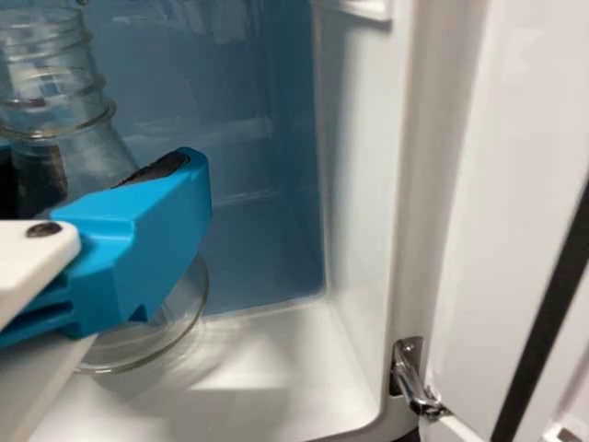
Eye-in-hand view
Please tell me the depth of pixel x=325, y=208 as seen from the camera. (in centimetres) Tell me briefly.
The estimated depth of pixel x=325, y=208 from the camera is 20.6 cm.
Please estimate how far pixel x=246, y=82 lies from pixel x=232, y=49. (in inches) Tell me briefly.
In the real scene, pixel x=246, y=82 and pixel x=232, y=49 are separated by 1.0 in, point to point.
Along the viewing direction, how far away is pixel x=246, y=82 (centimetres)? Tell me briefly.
Pixel x=246, y=82 lies at roughly 29.3 cm from the camera.
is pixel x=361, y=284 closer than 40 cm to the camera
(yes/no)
Yes
